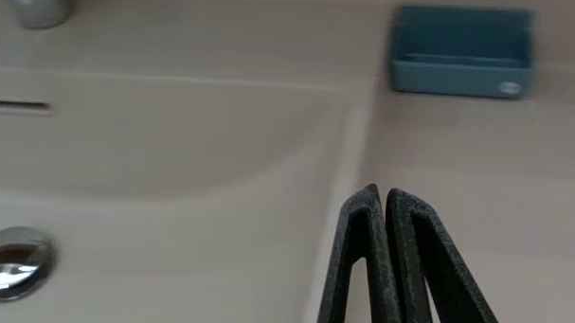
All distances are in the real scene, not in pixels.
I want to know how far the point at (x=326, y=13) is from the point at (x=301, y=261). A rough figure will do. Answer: The direct distance between the point at (x=326, y=13) and the point at (x=301, y=261) works out to 222 millimeters.
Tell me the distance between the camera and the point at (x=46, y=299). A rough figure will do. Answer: In camera coordinates, the point at (x=46, y=299) has a depth of 502 millimeters.
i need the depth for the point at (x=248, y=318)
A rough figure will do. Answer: The point at (x=248, y=318) lies at roughly 425 millimeters from the camera.
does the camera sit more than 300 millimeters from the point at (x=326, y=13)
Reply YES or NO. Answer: YES
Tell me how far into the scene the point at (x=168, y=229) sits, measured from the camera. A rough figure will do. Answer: The z-distance from the camera to the point at (x=168, y=229) is 521 millimeters.
